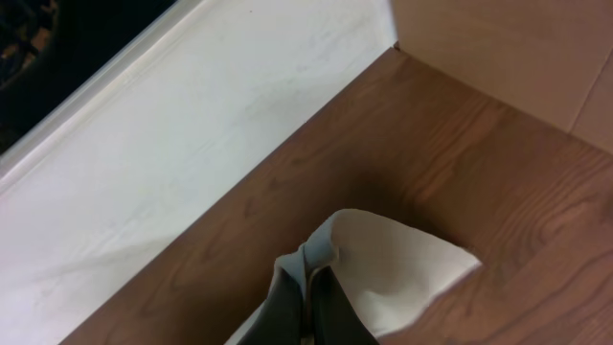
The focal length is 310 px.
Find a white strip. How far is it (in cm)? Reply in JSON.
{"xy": [192, 126], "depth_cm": 61.8}
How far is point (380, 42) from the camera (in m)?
0.76
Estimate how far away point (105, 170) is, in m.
0.57
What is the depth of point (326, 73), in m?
0.73
